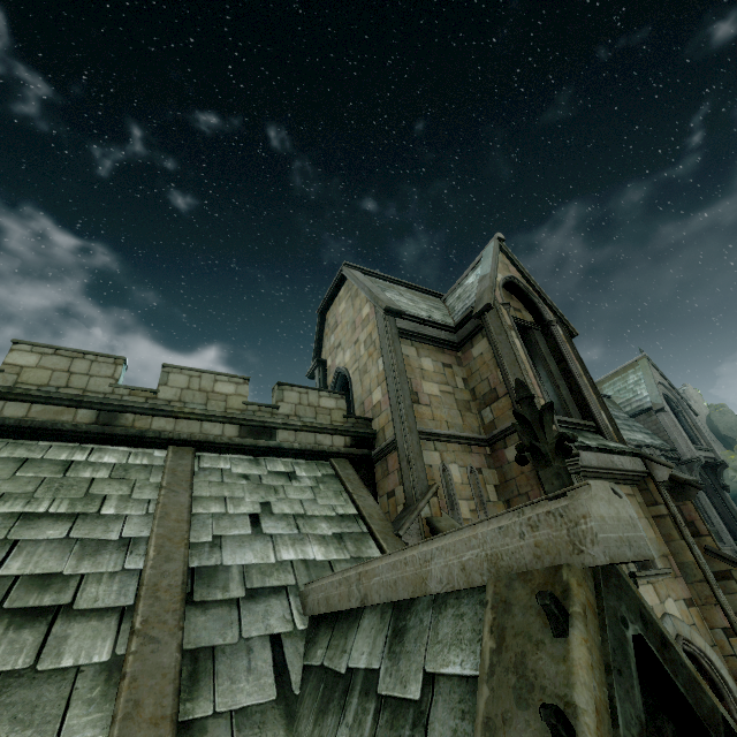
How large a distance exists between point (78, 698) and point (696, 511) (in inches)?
584

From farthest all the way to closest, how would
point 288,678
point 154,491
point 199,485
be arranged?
point 199,485 → point 154,491 → point 288,678

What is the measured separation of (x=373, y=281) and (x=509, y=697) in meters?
14.5

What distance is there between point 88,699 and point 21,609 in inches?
60.7

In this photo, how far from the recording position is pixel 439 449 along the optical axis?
10.1m

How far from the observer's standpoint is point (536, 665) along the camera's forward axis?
201cm

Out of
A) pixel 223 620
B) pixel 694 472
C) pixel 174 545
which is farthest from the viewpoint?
pixel 694 472

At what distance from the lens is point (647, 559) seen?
7.03 ft

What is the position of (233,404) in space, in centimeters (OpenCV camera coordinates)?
(-364, 98, 992)

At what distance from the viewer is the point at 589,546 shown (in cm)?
210

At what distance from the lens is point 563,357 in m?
12.6

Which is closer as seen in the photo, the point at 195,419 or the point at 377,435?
the point at 195,419

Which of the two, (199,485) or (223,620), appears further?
(199,485)

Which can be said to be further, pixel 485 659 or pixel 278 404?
pixel 278 404

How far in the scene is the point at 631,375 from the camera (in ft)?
105

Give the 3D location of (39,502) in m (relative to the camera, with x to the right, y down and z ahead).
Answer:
(-5.47, 2.23, 6.13)

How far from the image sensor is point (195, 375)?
987 centimetres

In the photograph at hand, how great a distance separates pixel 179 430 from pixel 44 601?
15.0 feet

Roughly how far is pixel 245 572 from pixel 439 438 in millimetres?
5984

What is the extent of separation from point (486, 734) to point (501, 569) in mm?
868

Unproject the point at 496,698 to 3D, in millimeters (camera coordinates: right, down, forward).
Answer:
(730, 1876, 2096)

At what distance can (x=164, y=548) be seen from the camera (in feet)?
19.0

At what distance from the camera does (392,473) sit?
1023cm
